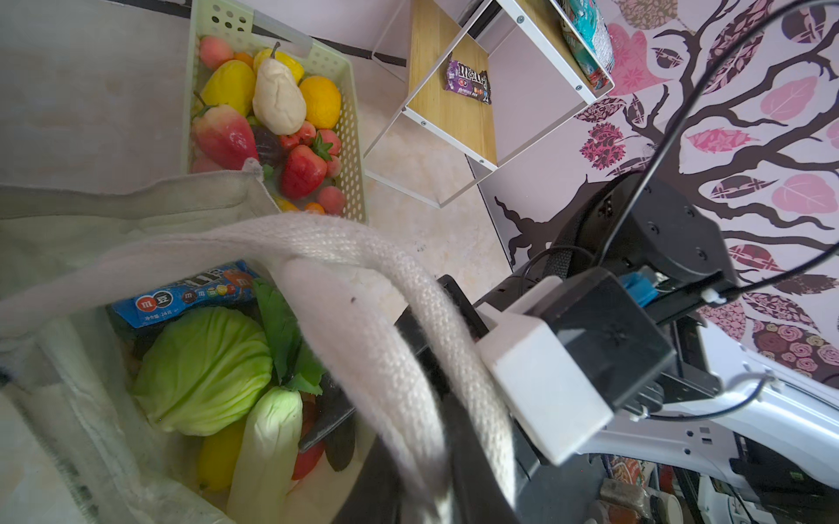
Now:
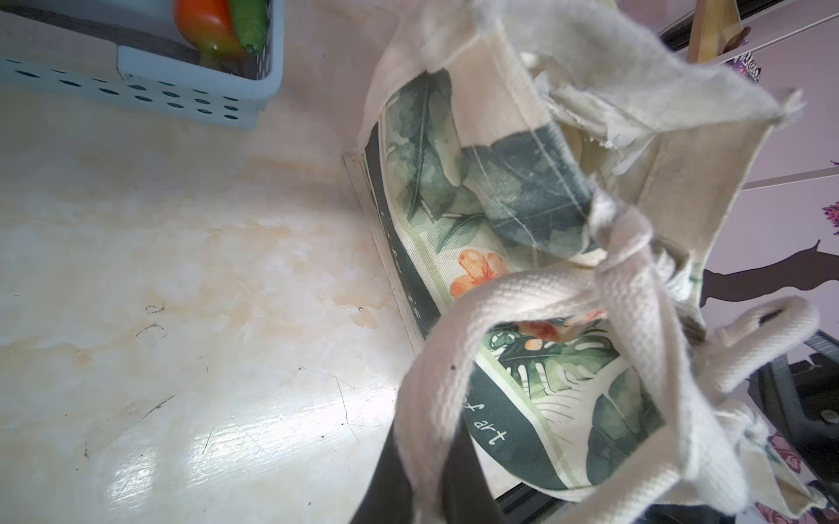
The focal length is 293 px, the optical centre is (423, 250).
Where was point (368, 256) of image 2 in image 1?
hidden
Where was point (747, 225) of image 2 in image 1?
[545, 179]
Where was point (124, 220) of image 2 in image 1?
out of view
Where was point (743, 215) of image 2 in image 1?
[541, 172]
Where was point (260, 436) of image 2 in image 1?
out of view
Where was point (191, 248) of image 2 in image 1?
out of view
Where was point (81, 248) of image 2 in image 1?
out of view
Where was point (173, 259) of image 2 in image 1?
out of view
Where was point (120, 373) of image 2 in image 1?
out of view
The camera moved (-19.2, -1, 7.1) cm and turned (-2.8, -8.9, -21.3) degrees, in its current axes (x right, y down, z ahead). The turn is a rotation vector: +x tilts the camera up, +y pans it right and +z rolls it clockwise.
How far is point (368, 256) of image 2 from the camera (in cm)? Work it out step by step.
In image 1: hidden, so can't triangulate
Depth ≈ 27.7 cm
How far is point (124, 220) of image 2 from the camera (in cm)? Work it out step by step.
In image 1: out of view, so can't triangulate
Depth ≈ 18.6 cm
